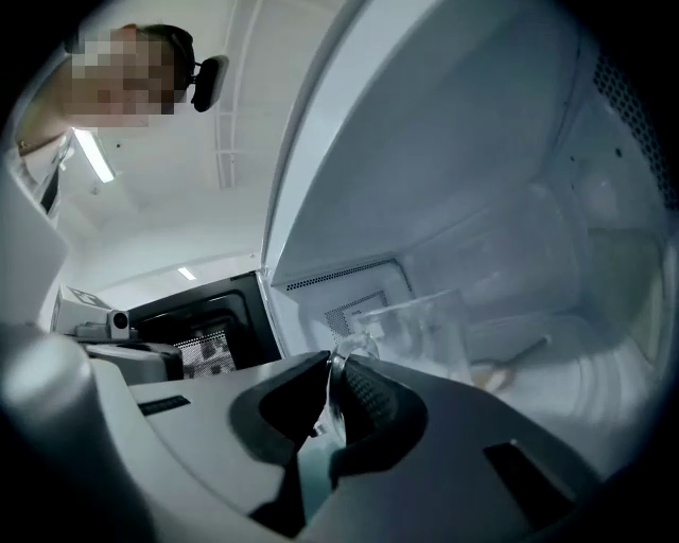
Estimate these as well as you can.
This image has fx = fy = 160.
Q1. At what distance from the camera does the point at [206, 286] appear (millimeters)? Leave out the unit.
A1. 168

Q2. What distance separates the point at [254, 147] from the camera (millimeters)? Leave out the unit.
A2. 2053

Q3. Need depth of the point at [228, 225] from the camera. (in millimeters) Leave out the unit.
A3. 2311

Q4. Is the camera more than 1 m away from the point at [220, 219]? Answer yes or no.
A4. Yes

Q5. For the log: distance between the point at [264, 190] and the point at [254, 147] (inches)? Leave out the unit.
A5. 31.7

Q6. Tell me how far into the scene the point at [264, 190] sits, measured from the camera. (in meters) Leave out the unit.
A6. 2.707

